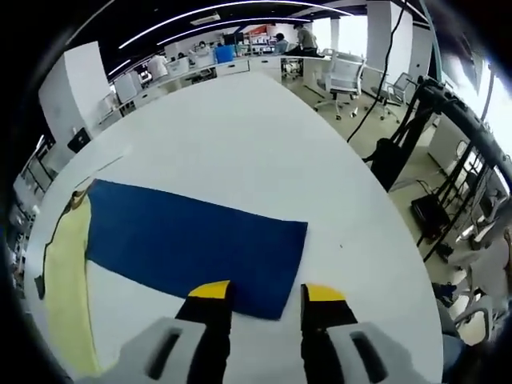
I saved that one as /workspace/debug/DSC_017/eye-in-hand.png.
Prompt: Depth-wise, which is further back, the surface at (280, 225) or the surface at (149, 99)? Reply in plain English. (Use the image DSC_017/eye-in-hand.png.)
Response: Of the surface at (280, 225) and the surface at (149, 99), the one sitting further away is the surface at (149, 99).

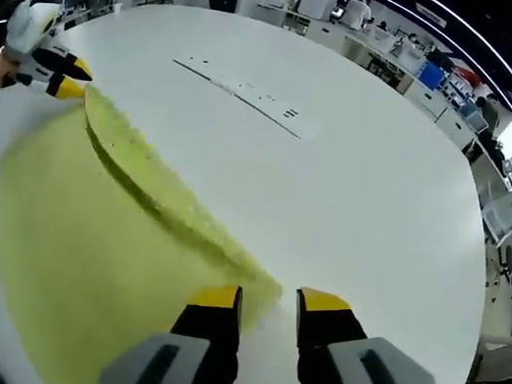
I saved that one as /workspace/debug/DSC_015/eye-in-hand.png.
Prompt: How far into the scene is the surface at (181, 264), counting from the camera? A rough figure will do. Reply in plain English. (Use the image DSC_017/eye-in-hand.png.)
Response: Relative to the camera, the surface at (181, 264) sits at a depth of 5 in.

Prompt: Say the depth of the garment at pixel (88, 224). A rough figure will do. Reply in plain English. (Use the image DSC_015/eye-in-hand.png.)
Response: In camera coordinates, the garment at pixel (88, 224) has a depth of 5 in.

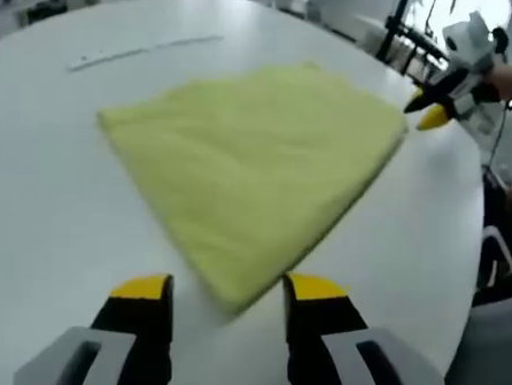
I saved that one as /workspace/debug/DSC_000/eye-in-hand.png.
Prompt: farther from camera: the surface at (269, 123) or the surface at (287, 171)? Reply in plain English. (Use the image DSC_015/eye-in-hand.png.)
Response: Comparing how far the surface at (269, 123) and the surface at (287, 171) are from the camera, the farther is the surface at (269, 123).

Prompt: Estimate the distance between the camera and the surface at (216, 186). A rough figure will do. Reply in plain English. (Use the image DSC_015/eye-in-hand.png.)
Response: The surface at (216, 186) has a depth from the camera of 7 in.

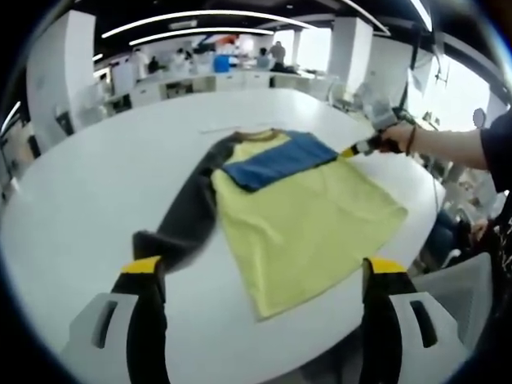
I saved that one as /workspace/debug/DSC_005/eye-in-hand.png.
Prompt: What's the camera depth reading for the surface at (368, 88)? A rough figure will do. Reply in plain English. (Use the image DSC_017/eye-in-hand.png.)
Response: Along the camera's viewing axis, the surface at (368, 88) is 88 in out.

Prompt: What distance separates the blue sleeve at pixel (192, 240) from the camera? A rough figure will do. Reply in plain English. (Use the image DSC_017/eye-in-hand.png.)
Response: Relative to the camera, the blue sleeve at pixel (192, 240) sits at a depth of 6 in.

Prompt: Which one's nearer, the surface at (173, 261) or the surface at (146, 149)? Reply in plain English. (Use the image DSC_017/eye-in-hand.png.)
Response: Looking at the surface at (173, 261) and the surface at (146, 149), the camera sits closer to the surface at (173, 261).

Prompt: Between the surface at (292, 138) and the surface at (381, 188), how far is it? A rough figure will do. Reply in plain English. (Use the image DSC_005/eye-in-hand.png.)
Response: Taking depth into account, the surface at (381, 188) and the surface at (292, 138) are 11 in apart.

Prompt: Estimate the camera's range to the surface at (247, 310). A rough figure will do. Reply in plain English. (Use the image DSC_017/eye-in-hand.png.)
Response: Seen from the camera, the surface at (247, 310) lies at a depth of 4 in.

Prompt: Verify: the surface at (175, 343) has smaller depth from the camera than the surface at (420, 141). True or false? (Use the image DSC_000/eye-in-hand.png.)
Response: True

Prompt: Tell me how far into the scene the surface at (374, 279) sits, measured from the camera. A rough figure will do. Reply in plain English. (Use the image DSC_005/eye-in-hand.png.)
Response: Relative to the camera, the surface at (374, 279) sits at a depth of 3 in.

